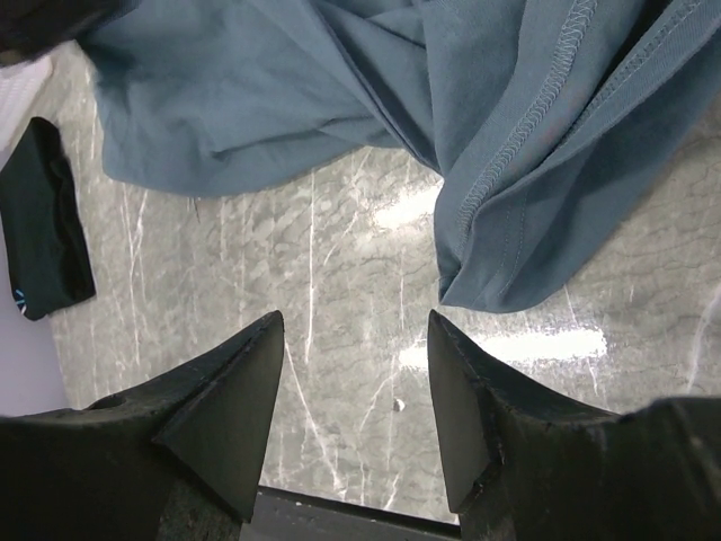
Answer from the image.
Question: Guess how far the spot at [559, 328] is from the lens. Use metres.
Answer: The depth is 0.205 metres.

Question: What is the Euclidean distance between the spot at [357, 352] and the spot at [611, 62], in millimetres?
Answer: Approximately 211 millimetres.

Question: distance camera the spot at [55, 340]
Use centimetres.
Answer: The camera is 70.2 centimetres from the spot at [55, 340].

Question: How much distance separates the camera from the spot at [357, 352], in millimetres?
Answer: Roughly 287 millimetres.

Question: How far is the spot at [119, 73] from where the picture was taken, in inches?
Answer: 15.1 inches, roughly.

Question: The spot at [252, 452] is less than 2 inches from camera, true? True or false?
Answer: False.

